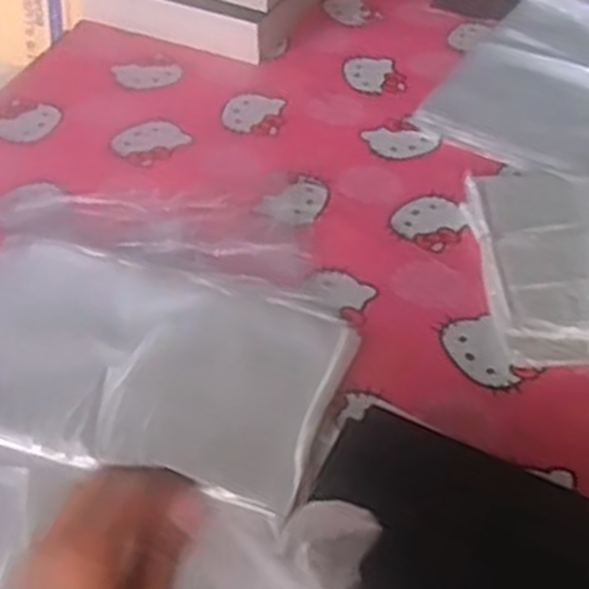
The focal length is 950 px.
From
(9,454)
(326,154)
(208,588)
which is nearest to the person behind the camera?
(208,588)

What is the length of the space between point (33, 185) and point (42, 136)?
11.2 cm

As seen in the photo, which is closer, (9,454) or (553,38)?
(9,454)

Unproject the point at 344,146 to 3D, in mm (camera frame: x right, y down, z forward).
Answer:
(57, -167, 1059)

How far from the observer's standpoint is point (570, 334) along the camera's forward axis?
2.744 ft

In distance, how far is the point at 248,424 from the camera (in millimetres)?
758

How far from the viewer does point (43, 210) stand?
0.93 meters

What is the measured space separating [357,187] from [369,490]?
1.353ft

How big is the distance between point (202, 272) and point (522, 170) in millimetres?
383

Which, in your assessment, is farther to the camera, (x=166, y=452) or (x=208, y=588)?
(x=166, y=452)

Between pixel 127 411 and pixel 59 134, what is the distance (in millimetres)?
419

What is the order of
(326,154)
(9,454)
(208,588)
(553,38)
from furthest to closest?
(553,38), (326,154), (9,454), (208,588)

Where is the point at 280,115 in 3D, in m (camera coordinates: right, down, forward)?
(-0.017, -0.210, 1.104)

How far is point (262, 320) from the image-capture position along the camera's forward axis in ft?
2.73

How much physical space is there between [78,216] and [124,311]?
0.14m

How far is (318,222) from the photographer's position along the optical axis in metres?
0.96

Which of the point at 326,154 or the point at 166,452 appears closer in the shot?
the point at 166,452

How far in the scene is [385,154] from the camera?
1053 mm

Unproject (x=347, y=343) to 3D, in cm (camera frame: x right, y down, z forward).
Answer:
(4.6, 4.2, 82.3)

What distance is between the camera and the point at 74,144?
1.04 meters

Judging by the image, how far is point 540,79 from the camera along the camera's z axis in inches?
44.47

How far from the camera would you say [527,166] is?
1029 millimetres

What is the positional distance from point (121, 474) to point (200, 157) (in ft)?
2.14
